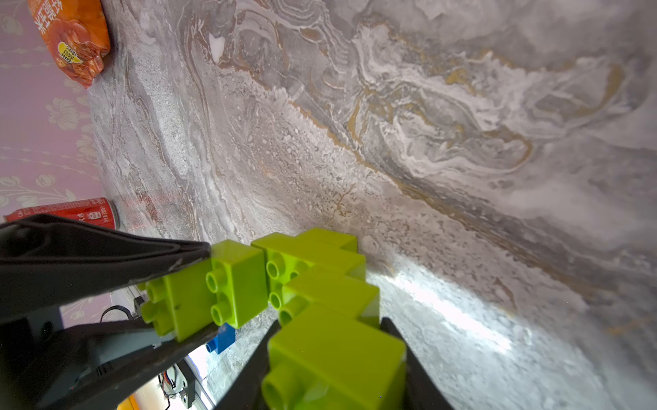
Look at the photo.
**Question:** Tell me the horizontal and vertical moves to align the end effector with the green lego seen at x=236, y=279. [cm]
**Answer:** 4.4cm left, 0.9cm up

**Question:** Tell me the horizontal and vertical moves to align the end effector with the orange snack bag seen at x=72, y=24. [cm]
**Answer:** 29.7cm left, 13.8cm up

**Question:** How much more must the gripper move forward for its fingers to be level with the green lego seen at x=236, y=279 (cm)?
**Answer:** 1.8cm

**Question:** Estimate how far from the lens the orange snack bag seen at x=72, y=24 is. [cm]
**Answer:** 26.3cm

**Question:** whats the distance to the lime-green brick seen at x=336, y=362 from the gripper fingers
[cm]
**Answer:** 3.8cm

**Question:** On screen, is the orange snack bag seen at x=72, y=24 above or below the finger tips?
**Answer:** above

